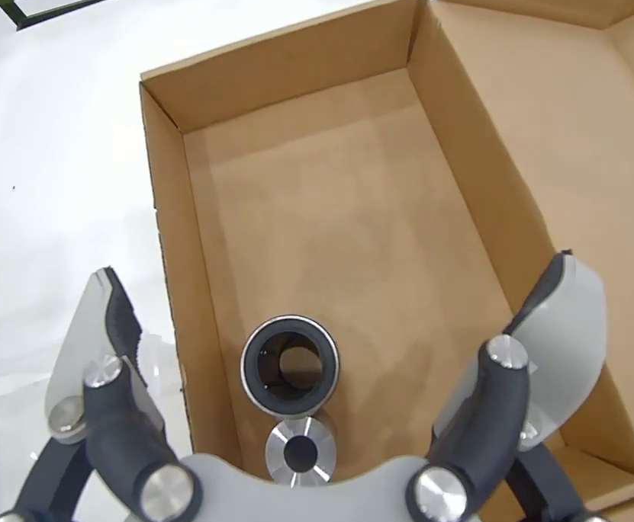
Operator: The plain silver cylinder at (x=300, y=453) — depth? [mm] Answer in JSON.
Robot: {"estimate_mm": 195}
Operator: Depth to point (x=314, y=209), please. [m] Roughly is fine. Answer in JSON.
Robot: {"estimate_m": 0.27}
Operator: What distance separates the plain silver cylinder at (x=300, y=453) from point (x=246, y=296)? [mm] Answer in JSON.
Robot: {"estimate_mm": 111}
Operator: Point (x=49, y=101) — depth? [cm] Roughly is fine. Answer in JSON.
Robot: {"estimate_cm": 34}
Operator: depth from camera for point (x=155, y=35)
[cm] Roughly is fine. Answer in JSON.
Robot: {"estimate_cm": 34}
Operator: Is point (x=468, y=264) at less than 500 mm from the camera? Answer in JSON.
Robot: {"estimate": true}
